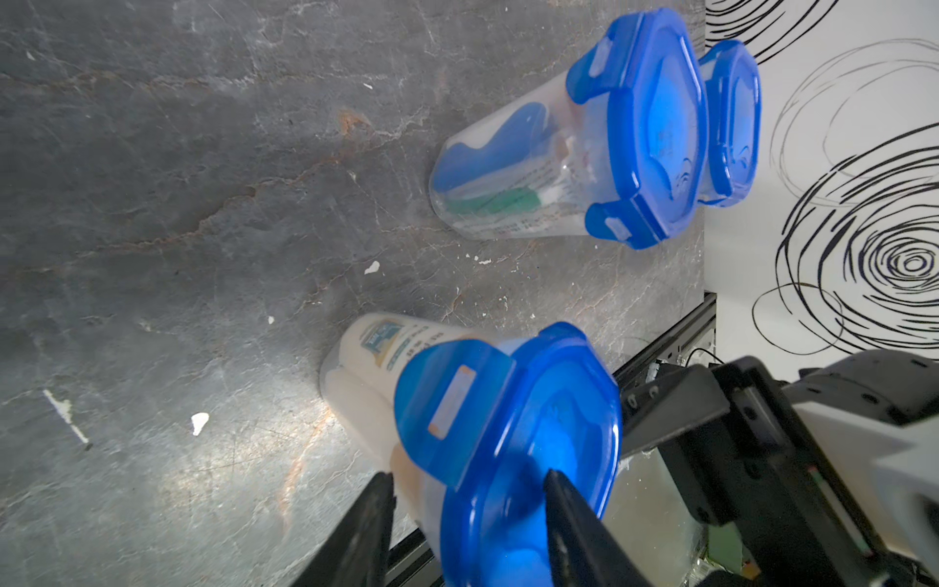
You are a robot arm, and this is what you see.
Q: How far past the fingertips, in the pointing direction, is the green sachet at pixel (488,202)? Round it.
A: About 13 centimetres.
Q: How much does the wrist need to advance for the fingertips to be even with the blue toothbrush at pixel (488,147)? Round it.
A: About 14 centimetres.
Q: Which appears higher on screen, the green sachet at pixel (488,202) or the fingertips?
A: In the shot, the green sachet at pixel (488,202) appears higher than the fingertips.
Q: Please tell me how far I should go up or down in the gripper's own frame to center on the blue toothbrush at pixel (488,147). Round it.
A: Up by 7 centimetres.
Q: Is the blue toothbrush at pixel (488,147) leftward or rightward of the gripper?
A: Right.
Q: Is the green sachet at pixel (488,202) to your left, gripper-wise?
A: No.
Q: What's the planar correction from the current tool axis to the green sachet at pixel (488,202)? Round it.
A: Right by 1 centimetre, up by 5 centimetres.
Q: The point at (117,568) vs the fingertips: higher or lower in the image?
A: The point at (117,568) is lower in the image.
